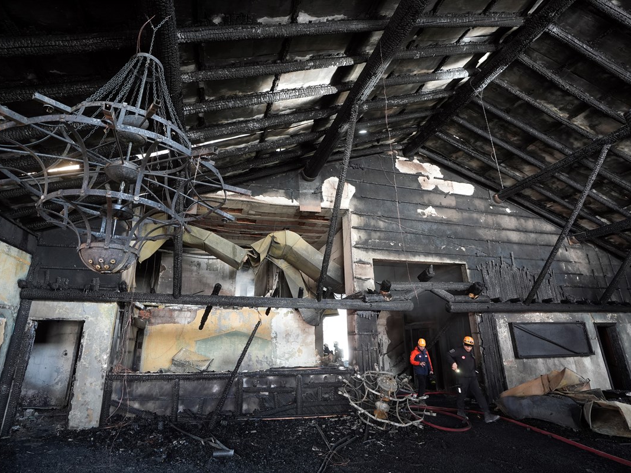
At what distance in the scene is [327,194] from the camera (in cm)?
789

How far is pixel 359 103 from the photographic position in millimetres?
5389

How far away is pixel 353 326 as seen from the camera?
7.12 metres

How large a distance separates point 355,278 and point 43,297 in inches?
221

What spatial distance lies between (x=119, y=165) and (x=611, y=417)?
23.6 ft

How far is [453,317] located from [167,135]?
27.9 ft

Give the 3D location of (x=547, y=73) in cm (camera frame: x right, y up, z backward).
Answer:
(392, 275, -608)

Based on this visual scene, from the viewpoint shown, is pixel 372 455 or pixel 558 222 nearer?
pixel 372 455

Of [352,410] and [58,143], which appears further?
[352,410]

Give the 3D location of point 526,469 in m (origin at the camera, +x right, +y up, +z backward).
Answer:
(2.38, -2.64, -4.06)

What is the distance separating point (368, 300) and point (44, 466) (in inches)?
211

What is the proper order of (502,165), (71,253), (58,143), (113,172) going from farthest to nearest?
(502,165) → (71,253) → (58,143) → (113,172)

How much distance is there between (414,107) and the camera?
737 cm

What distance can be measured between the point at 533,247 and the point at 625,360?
3.20 meters

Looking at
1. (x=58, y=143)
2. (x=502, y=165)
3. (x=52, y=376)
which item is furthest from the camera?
(x=502, y=165)

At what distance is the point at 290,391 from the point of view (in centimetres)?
641

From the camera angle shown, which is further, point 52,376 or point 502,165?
point 502,165

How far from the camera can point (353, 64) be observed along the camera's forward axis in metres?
5.11

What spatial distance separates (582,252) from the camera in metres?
9.45

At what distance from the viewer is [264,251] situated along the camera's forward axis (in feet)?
22.3

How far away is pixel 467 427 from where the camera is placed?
5.70 m

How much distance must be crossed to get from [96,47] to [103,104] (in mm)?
1100

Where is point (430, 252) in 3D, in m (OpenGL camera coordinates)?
(2.65, -0.38, -8.21)
